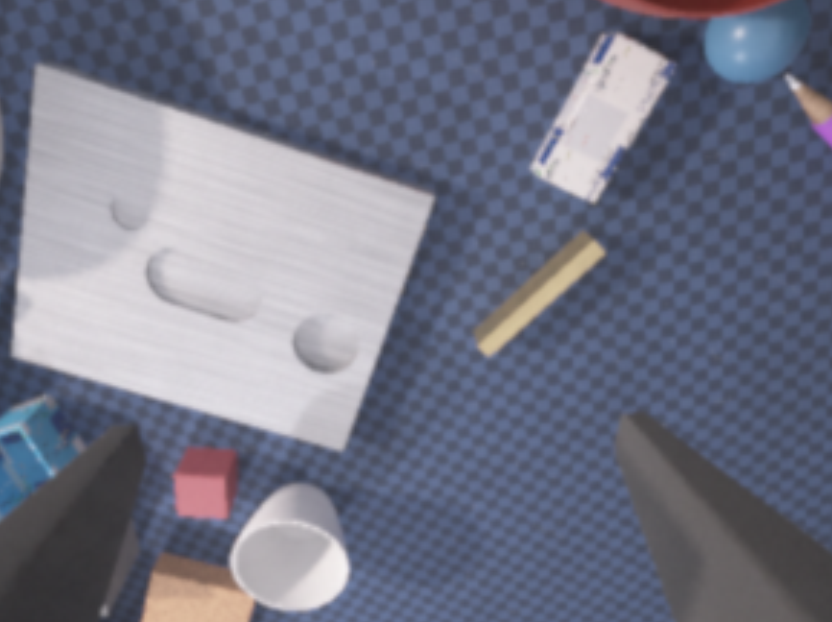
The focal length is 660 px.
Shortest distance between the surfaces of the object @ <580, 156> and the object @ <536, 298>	21mm
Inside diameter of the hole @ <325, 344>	40mm
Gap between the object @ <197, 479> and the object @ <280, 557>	14mm
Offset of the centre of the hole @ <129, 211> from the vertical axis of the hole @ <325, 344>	132mm
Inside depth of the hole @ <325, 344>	11mm
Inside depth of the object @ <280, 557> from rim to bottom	53mm
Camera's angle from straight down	22 deg
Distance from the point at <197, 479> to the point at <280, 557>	90mm
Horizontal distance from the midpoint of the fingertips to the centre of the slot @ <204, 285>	118mm
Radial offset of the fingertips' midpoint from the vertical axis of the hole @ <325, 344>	95mm
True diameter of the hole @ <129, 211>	21mm
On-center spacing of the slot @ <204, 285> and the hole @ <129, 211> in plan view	56mm
